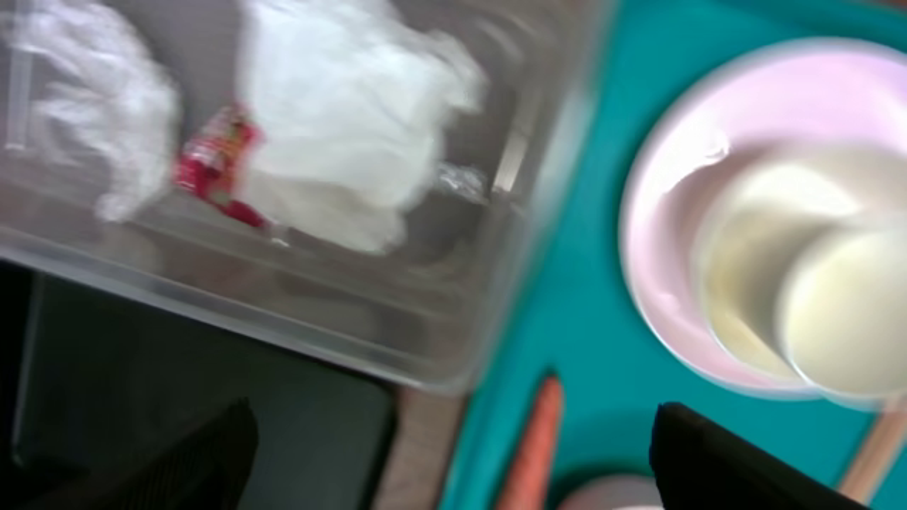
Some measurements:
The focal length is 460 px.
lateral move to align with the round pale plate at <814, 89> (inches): 7.3 right
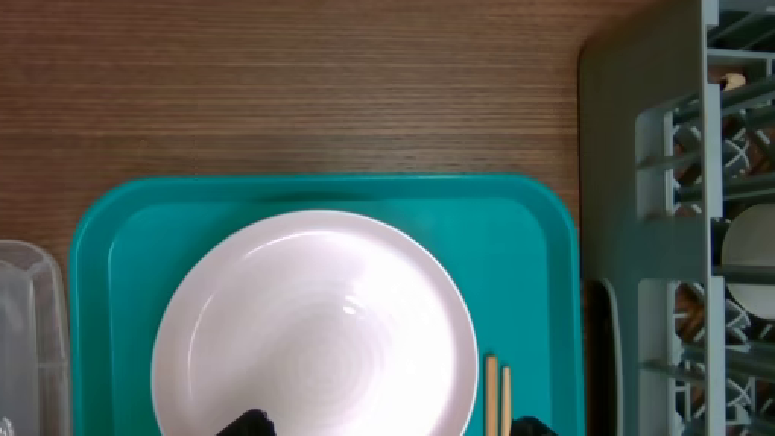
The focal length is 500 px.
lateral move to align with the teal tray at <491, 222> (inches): 2.5 right
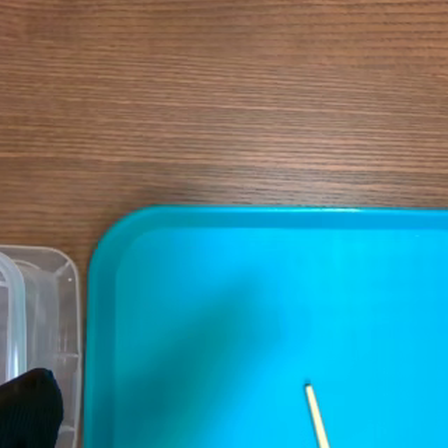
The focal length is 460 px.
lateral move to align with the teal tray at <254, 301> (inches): 0.7 left
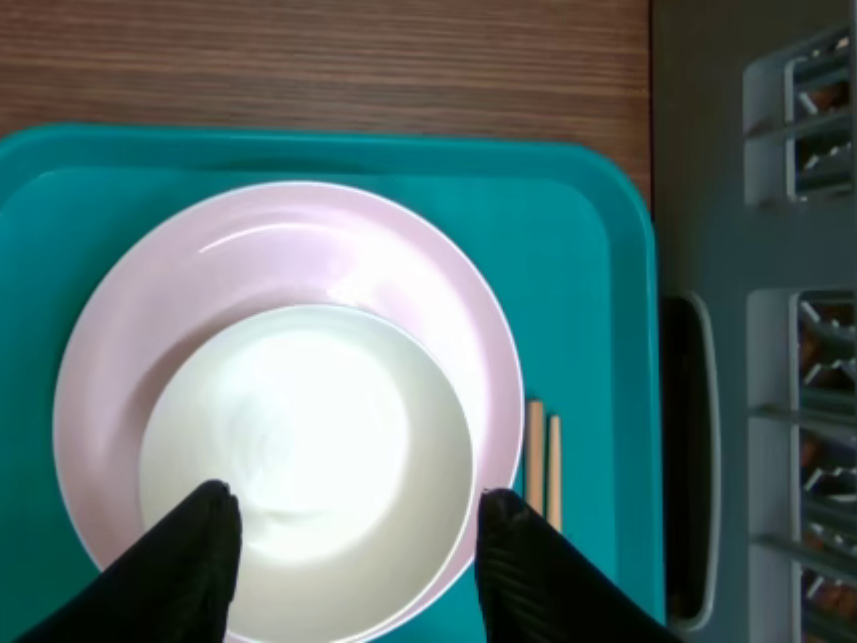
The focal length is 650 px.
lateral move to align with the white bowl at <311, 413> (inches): 0.8 left
